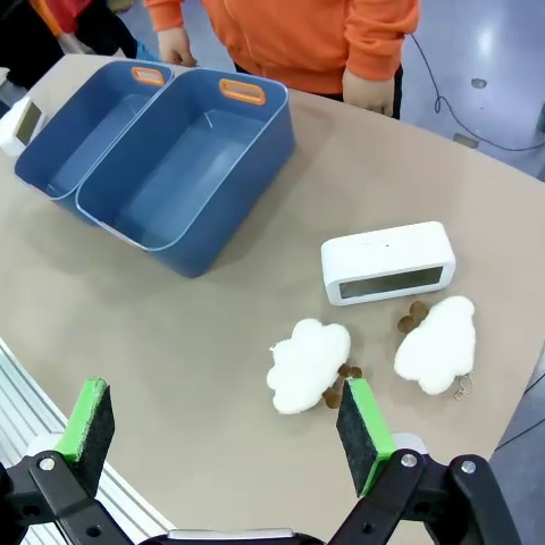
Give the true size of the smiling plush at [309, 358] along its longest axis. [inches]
4.0 in
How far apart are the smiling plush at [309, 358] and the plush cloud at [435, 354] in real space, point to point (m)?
0.127 m
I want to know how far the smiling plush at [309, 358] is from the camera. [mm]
399 mm
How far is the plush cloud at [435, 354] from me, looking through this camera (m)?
0.351 m
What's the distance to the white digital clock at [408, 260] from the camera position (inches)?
14.5 in
